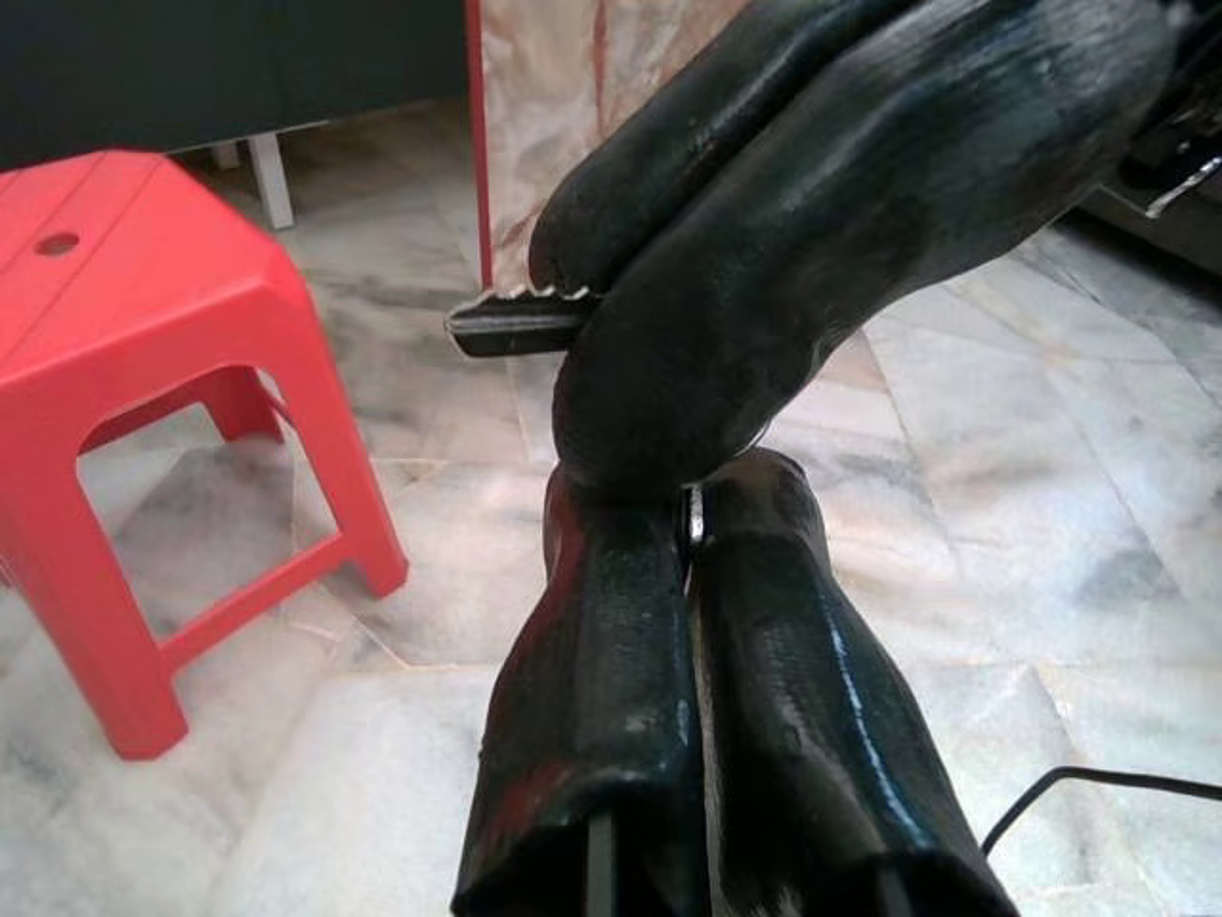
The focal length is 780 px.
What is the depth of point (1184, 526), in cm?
111.8
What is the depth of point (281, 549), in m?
0.90
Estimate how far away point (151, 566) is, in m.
0.87
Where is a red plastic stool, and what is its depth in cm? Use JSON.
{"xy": [146, 300], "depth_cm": 54.3}
